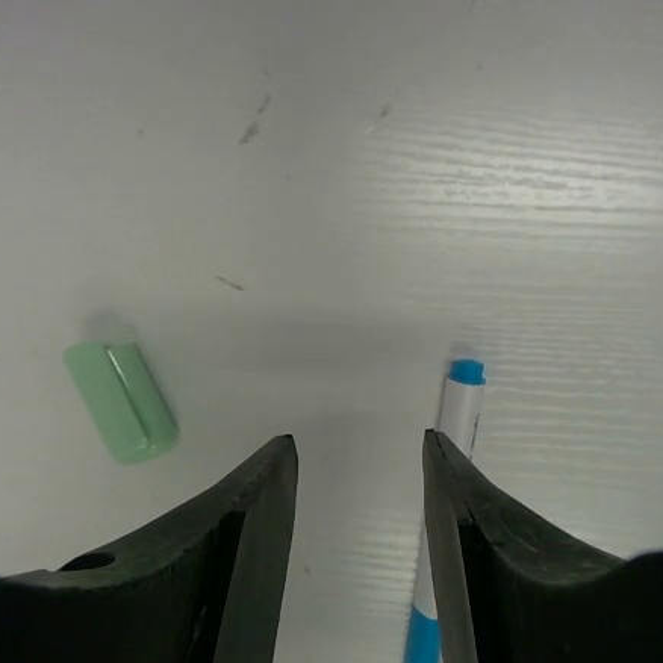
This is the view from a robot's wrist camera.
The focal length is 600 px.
From the fingertips, the distance to the white blue-tipped pen near (465, 379) comes to 6.6 cm.
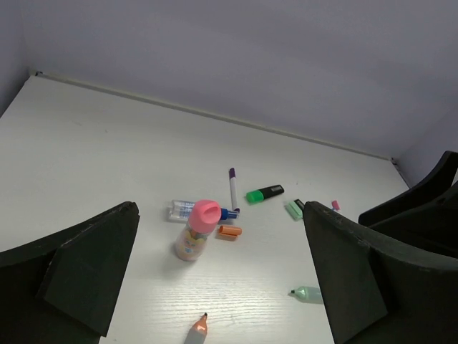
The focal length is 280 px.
From the fingertips, the distance to the orange cap near (226, 231) comes to 37.3 cm.
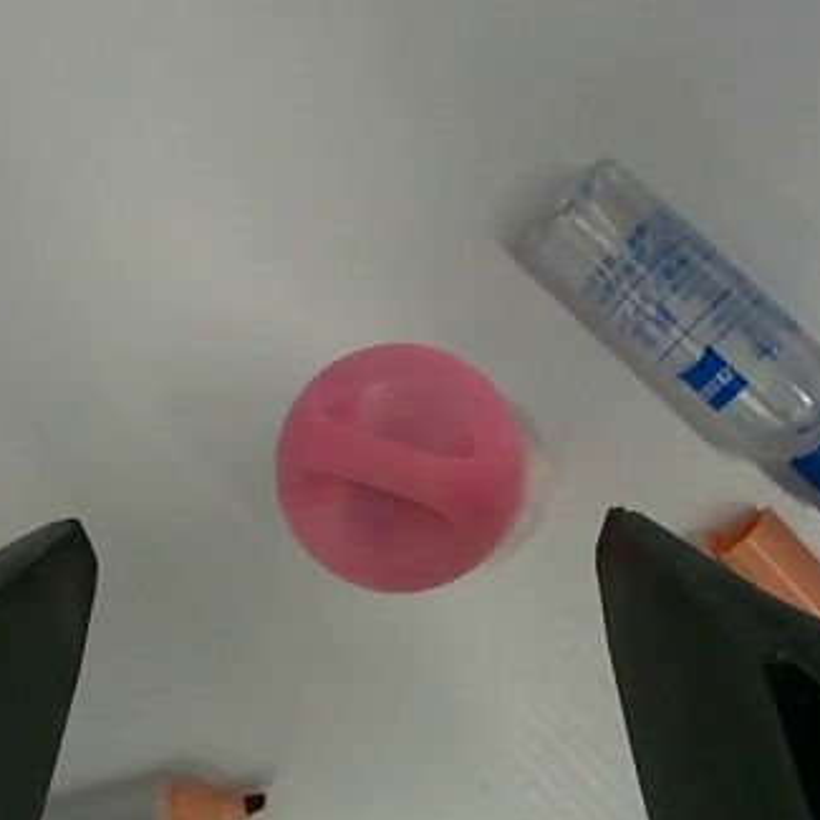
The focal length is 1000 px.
From the fingertips, the distance to the orange cap near (758, 546) comes to 14.2 cm.
